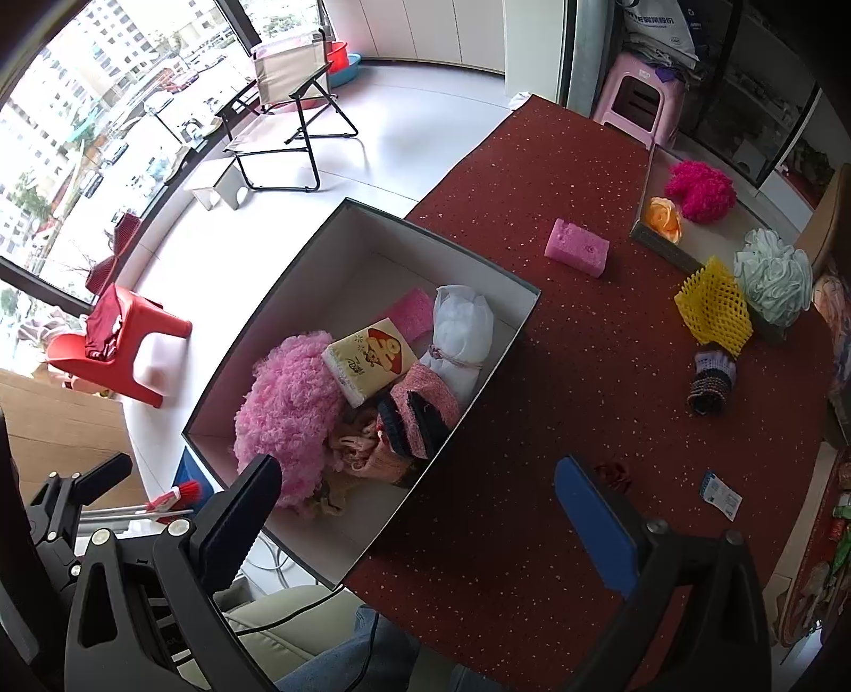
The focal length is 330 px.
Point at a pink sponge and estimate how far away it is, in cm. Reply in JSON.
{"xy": [411, 314], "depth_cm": 32.2}
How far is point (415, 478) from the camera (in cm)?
28.3
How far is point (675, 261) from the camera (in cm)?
29.7
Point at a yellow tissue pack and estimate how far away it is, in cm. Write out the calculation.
Pixel: (372, 357)
Opposite edges: (353, 333), (386, 385)
Size in the image = √((386 − 353)² + (385 − 333)²) = 62 px
Real size ≈ 5.2 cm
Depth = focal length × real size ÷ size in the image = 330 × 5.2 ÷ 62 = 27.7 cm
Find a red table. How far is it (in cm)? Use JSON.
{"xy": [585, 373], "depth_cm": 30.1}
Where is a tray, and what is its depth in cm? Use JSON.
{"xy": [665, 248], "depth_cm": 29.4}
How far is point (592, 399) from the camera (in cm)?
29.4
